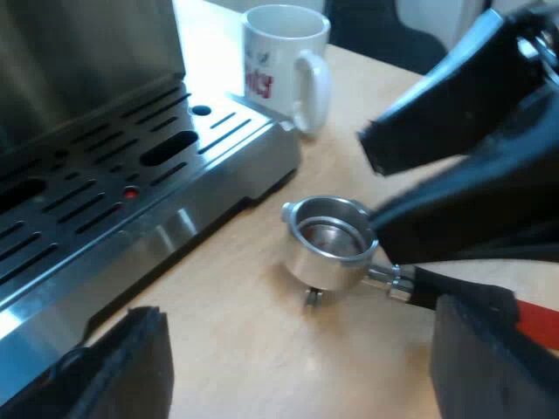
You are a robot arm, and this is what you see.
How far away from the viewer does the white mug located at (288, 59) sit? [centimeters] 48.0cm.
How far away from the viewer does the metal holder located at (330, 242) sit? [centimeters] 34.8cm.
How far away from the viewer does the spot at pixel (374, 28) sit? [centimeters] 113.1cm.
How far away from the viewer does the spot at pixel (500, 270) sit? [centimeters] 40.5cm.
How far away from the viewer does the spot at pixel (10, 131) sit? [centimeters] 36.9cm.
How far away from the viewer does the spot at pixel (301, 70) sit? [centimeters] 48.1cm.
